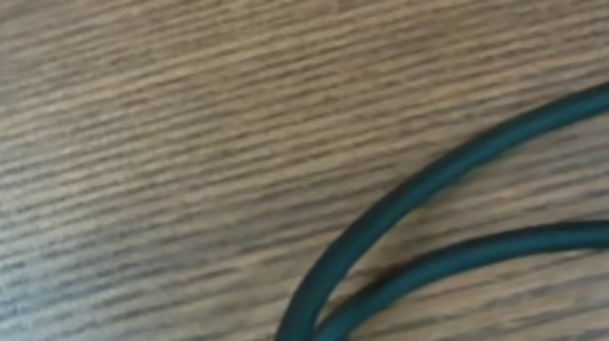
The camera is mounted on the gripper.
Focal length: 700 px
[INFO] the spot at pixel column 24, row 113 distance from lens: 0.114 meters.
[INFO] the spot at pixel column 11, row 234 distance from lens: 0.109 meters.
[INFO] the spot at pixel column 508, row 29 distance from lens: 0.112 meters.
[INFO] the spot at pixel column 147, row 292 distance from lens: 0.106 meters.
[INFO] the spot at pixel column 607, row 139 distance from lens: 0.107 meters.
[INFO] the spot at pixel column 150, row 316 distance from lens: 0.105 meters.
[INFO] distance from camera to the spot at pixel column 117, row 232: 0.108 meters.
